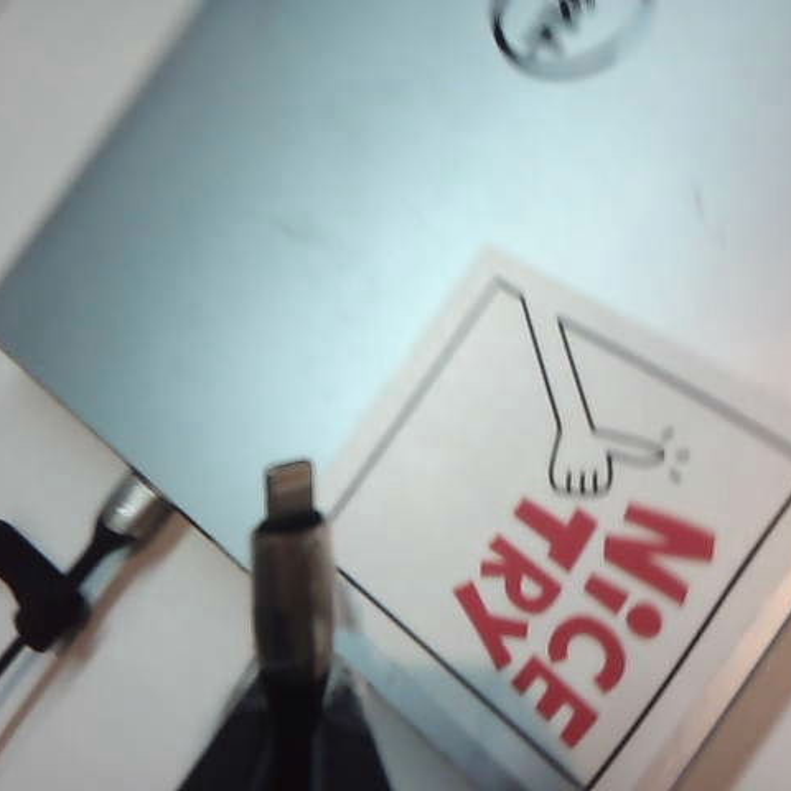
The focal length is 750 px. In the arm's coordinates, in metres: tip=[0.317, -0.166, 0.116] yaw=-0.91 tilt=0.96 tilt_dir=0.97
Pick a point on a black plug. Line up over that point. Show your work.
Black plug: pixel (30, 579)
Going straight down, the gripper lands at: (461, 703)
Gap right in the picture ≈ -0.129 m
Gap up in the picture ≈ 0.031 m
Picture right, in the arm's axes = (cos(yaw), sin(yaw)) = (cos(-0.91), sin(-0.91)) = (0.614, -0.790)
Picture up, in the arm's axes = (-sin(yaw), cos(yaw)) = (0.790, 0.614)
Move = gap right × picture right + gap up × picture up = -0.129 × (0.614, -0.790) + 0.031 × (0.790, 0.614) = (-0.055, 0.121) m
Goal = tip + move = (0.317, -0.166) + (-0.055, 0.121) = (0.262, -0.045) m
Length of the move = √((-0.055)² + 0.121²) = 0.133 m
Lined up before moving (within 0.02 m)? 0.133 ≥ 0.02, so no
